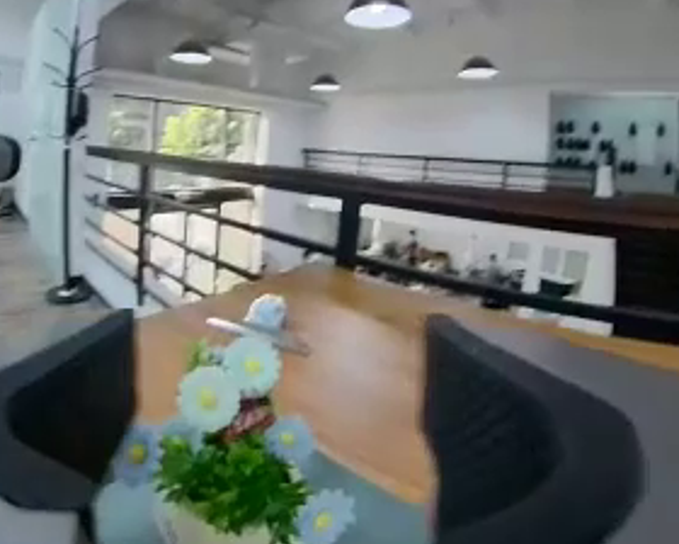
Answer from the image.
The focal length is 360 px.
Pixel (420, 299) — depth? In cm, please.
79.9 centimetres
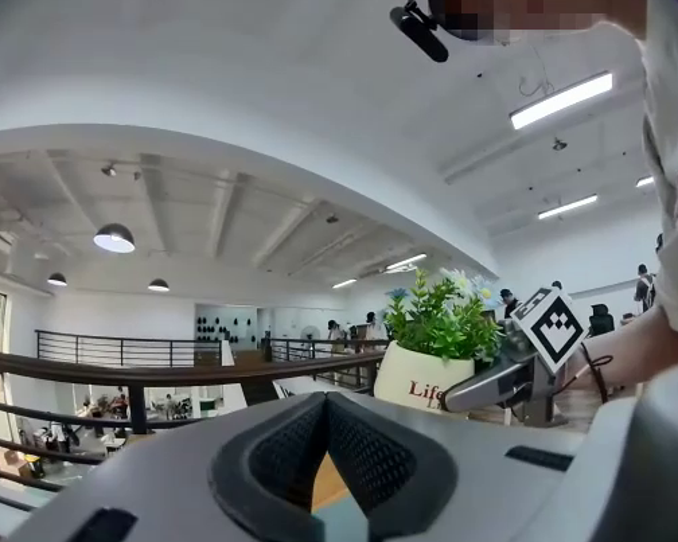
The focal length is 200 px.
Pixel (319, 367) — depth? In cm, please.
96.1 centimetres
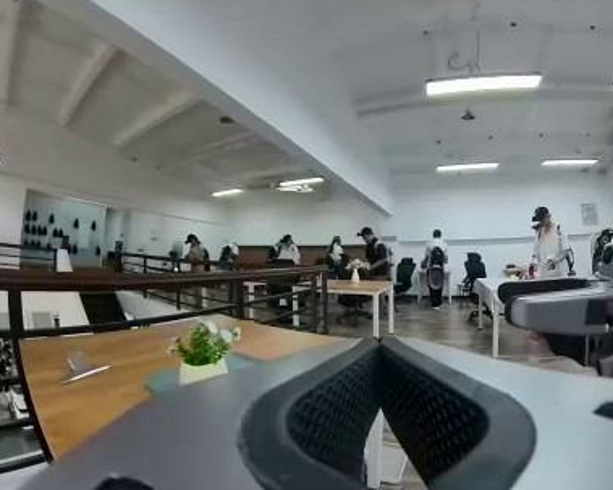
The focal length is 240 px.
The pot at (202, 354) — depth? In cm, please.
59.9 centimetres
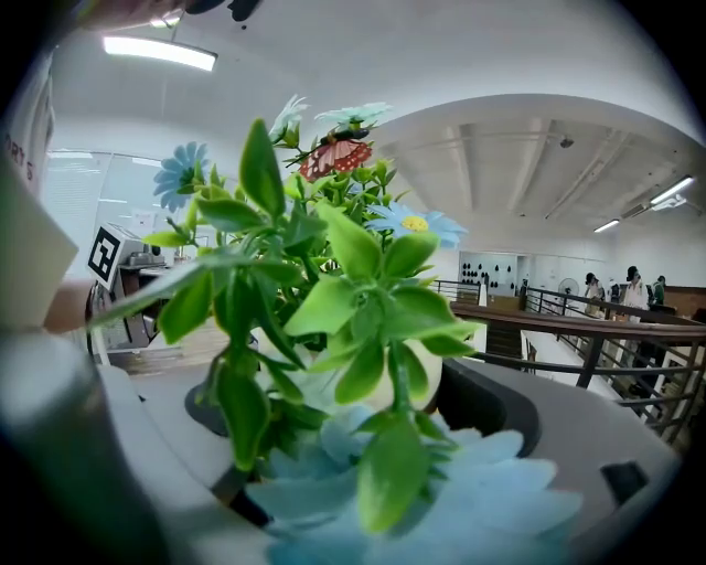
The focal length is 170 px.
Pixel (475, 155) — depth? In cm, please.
248.1 centimetres
